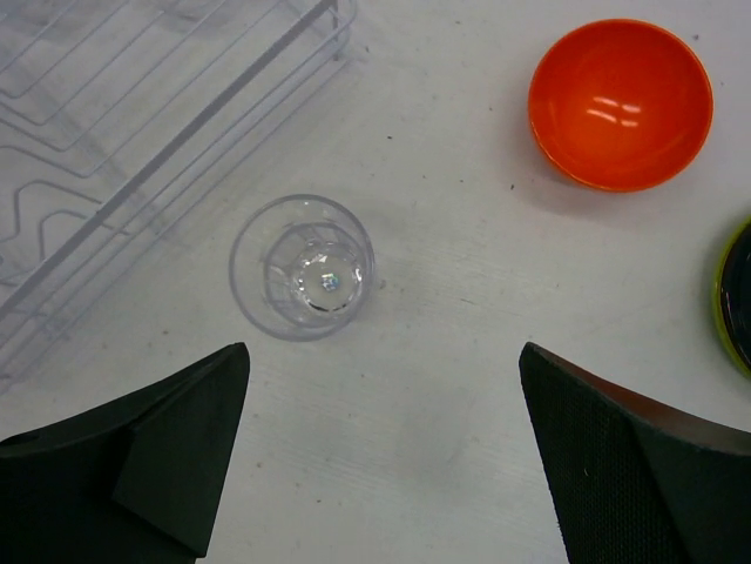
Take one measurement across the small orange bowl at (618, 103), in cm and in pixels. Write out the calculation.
Physical size ≈ 11.1 cm
Opposite edges: (528, 105), (712, 105)
Size in pixels = 712 - 528 = 184 px
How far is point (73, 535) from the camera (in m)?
0.069
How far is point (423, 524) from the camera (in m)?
0.326
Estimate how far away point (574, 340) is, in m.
0.329
